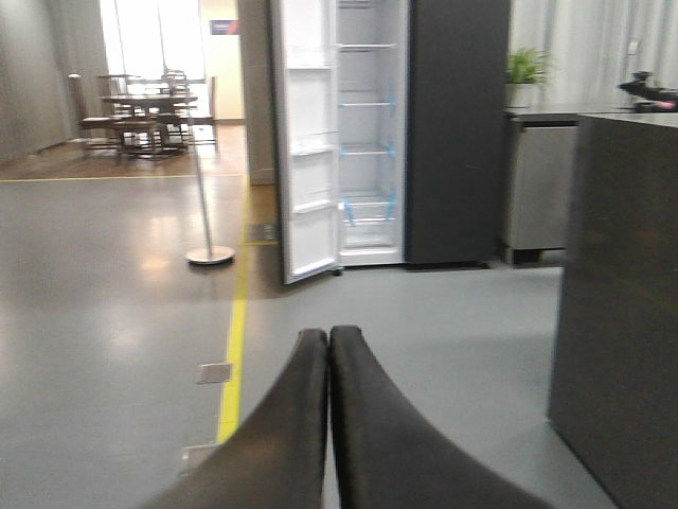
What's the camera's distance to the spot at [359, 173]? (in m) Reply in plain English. It's roughly 3.08 metres from the lens.
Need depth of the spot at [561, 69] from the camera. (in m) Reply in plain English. It's roughly 3.41 metres from the lens.
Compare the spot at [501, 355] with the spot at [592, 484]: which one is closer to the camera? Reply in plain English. Closer: the spot at [592, 484]
